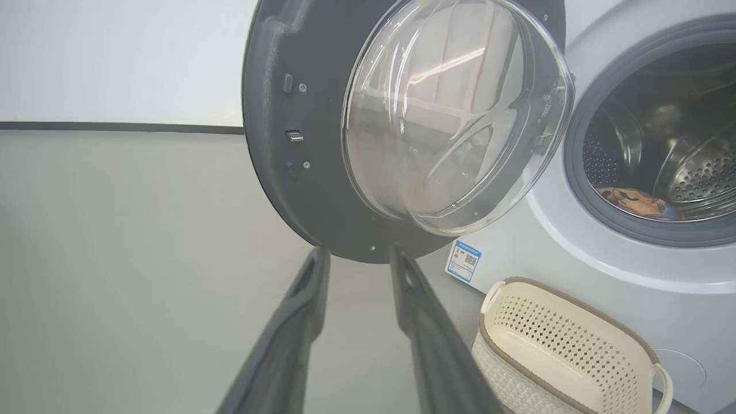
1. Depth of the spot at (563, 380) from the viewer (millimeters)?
532 mm.
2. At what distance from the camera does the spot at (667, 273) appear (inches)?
17.5 in.
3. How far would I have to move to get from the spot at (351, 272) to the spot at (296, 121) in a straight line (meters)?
0.537 m.
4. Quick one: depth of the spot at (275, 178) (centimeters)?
28.8 cm.
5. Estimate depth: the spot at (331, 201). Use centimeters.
33.0 cm.
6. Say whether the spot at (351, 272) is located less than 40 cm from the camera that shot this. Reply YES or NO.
NO.
